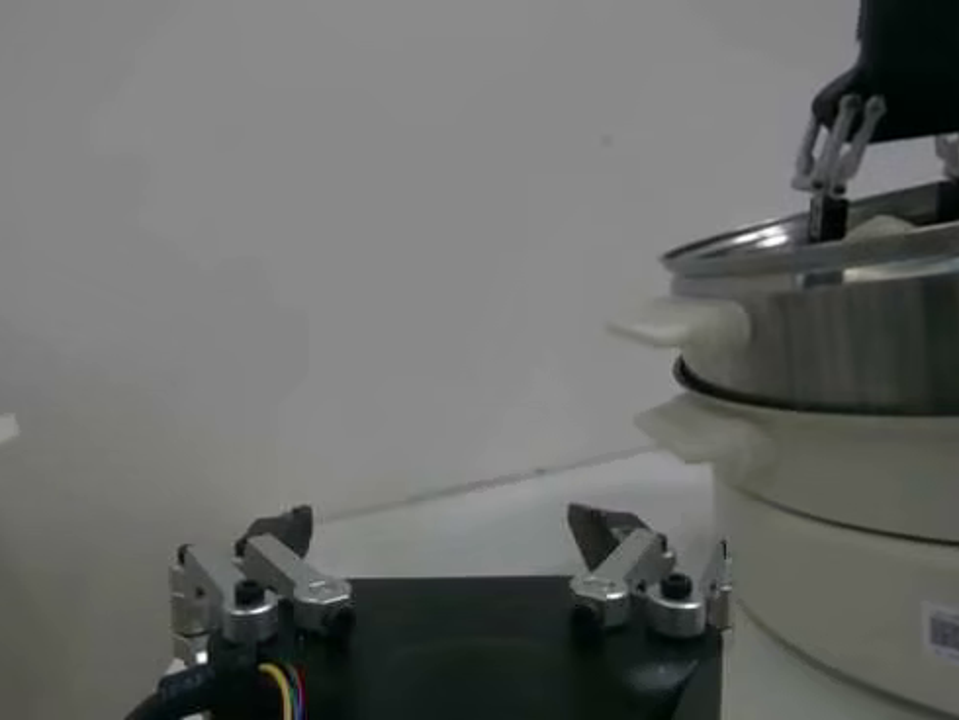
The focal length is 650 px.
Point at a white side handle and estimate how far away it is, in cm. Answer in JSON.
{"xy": [684, 323], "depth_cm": 31.1}
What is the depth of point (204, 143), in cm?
64.4
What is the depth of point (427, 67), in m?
0.629
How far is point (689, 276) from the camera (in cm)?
33.1
